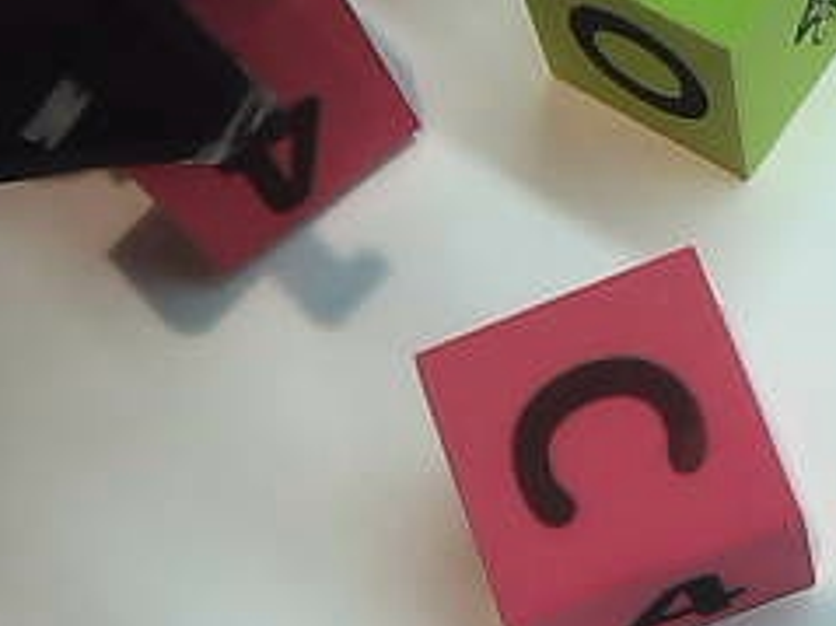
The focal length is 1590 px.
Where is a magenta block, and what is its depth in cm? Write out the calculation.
Position in the image: (631, 508)
Edges: (470, 523), (757, 413)
Apparent span = √((757 - 470)² + (523 - 413)²) = 307 px
Physical span ≈ 4.9 cm
Distance from the camera = focal length · physical span / apparent span = 1590 · 4.9 / 307 = 25.4 cm
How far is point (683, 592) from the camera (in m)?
0.27
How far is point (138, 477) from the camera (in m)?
0.32
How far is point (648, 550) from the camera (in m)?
0.25
